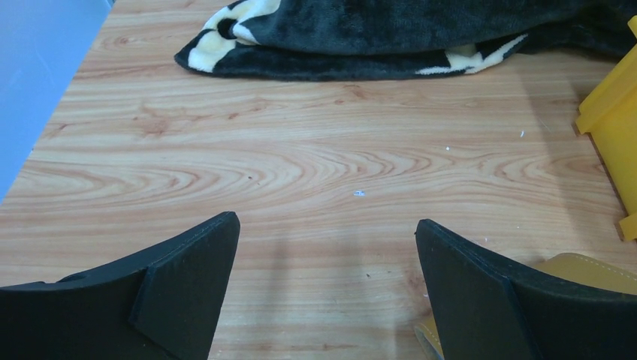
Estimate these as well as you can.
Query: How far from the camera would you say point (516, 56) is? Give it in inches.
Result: It's 12.1 in away.
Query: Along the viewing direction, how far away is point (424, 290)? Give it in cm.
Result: I'd estimate 20.5 cm.
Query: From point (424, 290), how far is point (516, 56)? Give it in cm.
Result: About 24.7 cm apart.
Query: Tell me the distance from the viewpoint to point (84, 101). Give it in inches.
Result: Looks like 12.2 in.
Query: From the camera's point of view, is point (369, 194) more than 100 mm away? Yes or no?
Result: Yes
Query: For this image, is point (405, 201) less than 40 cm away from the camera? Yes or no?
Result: Yes
